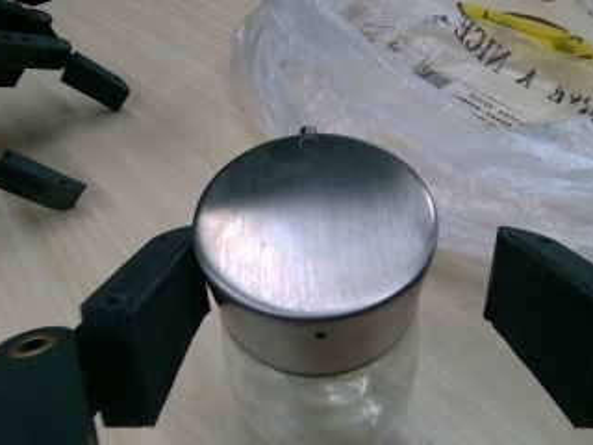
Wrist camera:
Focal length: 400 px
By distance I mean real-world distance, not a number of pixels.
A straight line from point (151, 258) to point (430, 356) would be 13.6 cm long.
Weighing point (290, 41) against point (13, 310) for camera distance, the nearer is point (13, 310).
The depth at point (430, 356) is 17.1 cm.
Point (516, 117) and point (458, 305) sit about 15.2 cm from each other.
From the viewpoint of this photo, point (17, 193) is 21.9 cm away.
